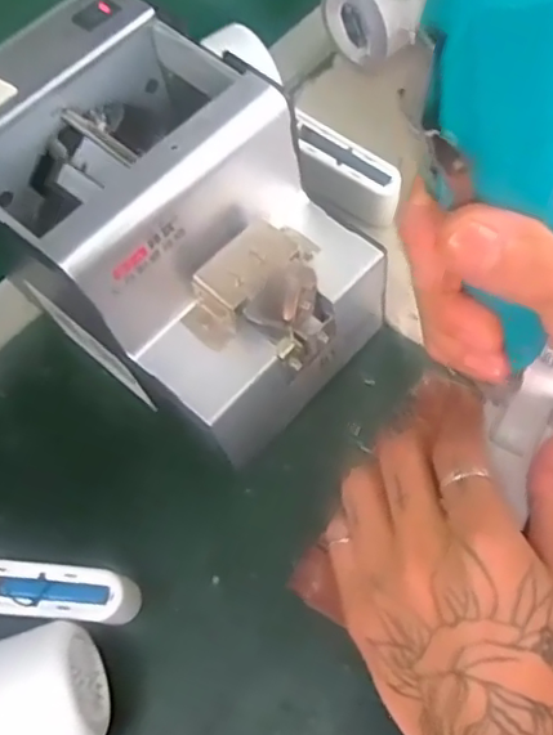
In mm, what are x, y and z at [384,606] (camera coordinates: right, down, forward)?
(43, 94, 275)

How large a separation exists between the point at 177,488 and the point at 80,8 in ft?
0.776

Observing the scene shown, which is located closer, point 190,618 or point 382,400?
point 190,618

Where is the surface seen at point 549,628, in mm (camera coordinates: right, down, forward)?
(100, 96, 250)

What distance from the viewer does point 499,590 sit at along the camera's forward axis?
0.250 m

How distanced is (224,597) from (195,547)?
0.103 feet

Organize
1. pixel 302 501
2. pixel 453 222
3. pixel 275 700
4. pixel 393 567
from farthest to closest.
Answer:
pixel 302 501, pixel 275 700, pixel 393 567, pixel 453 222

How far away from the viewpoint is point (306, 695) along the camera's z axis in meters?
0.339

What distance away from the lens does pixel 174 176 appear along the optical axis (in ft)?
0.996

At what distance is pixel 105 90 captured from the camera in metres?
0.352

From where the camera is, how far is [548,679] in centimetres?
24.9

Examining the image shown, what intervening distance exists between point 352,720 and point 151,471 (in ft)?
0.541

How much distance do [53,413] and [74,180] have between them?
0.136 meters

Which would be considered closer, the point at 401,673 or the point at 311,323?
the point at 401,673

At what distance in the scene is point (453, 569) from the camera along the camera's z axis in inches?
10.17

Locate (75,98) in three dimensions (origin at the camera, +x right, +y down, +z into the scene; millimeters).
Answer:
(-89, -122, 346)

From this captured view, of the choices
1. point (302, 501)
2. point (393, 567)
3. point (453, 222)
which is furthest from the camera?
point (302, 501)

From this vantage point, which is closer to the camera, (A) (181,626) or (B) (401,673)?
(B) (401,673)

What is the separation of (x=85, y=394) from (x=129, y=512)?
72 millimetres

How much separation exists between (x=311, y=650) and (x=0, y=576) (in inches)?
5.82

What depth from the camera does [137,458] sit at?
0.404 metres

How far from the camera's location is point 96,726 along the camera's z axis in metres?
0.319
